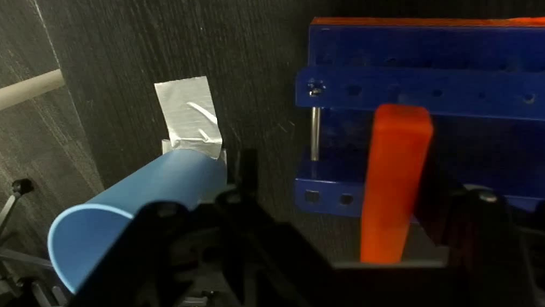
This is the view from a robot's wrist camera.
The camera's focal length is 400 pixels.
Quick check: how far is the cup seen at <180, 179> from the red handle seen at <396, 179>? The distance is about 6.7 in.
What is the depth separation between the red handle seen at <396, 179> and the cup seen at <180, 179>, the farther of the two? 5.0 in, approximately.
2 in: is the surface at <202, 271> farther than that from the camera? True or false? True
I'm trying to tell which is farther from the camera, the surface at <511, 235> or the surface at <30, 38>. The surface at <30, 38>, by depth.
Which is farther away in this picture, the surface at <25, 120> or the surface at <505, 18>? The more distant is the surface at <25, 120>.
I need the actual distance from the surface at <25, 120> to the surface at <202, 271>, not the on-screen one. My estimate is 72.0 in.
I want the one farther from the camera, the surface at <4, 10> or the surface at <94, 8>. That would be the surface at <4, 10>.
Give me the direct distance from the surface at <30, 38> to the surface at <94, 8>. Approximately 55.0 in.
